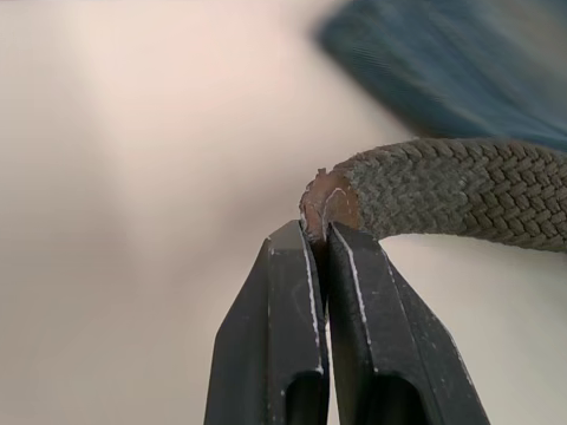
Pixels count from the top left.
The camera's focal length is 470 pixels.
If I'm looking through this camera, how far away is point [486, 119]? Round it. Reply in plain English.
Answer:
The picture puts point [486, 119] at a depth of 19 centimetres.
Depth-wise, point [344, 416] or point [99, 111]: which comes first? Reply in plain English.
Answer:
Looking at point [344, 416] and point [99, 111], what sits nearer the lens is point [344, 416].
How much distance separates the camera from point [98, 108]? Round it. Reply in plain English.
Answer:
Along the camera's viewing axis, point [98, 108] is 14 centimetres out.
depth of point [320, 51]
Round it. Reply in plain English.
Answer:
In this image, the depth of point [320, 51] is roughly 19 centimetres.
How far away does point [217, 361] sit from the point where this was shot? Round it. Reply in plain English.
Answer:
In camera coordinates, point [217, 361] has a depth of 6 centimetres.
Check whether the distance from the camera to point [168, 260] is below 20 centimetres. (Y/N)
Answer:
Y
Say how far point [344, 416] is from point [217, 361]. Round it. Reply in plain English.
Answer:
As the crow flies, point [344, 416] to point [217, 361] is 2 centimetres.
